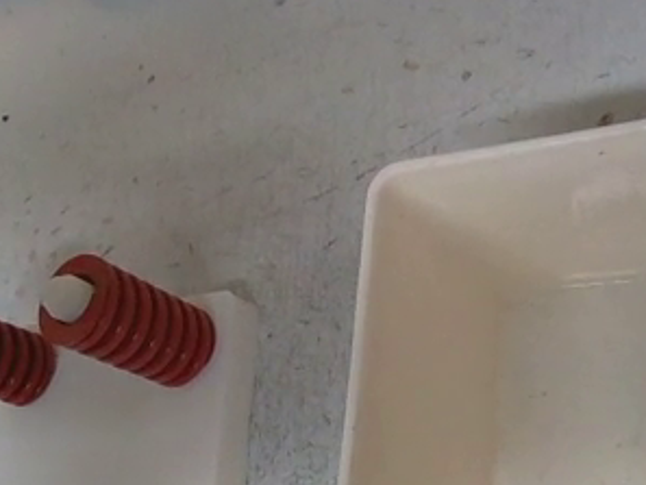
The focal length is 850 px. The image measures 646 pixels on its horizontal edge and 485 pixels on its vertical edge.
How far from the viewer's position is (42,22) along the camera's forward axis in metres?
0.453

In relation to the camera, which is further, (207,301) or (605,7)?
(207,301)

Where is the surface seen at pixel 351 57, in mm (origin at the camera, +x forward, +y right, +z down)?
(328, 11, -70)

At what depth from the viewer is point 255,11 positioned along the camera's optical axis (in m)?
0.367

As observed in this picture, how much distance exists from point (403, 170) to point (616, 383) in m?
0.087

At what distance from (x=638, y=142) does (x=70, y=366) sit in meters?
0.234

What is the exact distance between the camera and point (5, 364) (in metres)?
0.313

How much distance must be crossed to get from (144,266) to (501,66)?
159 mm

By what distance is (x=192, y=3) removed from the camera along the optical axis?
39.2cm

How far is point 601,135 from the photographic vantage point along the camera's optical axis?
7.02 inches

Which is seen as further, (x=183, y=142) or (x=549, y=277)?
(x=183, y=142)

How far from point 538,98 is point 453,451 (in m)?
0.122

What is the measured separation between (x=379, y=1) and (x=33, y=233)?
189 millimetres

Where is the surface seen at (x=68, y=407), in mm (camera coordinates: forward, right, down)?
(323, -98, 64)

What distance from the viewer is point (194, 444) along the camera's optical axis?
0.926 ft

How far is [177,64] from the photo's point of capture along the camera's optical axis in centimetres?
38.2

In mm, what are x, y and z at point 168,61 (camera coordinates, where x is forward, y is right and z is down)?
(385, -69, -81)

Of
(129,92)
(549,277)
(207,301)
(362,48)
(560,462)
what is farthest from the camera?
(129,92)

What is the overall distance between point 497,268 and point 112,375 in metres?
0.151

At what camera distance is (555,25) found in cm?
28.4

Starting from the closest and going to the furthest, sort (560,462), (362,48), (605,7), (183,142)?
1. (560,462)
2. (605,7)
3. (362,48)
4. (183,142)

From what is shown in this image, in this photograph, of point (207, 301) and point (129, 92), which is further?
point (129, 92)

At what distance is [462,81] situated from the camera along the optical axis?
0.969 ft
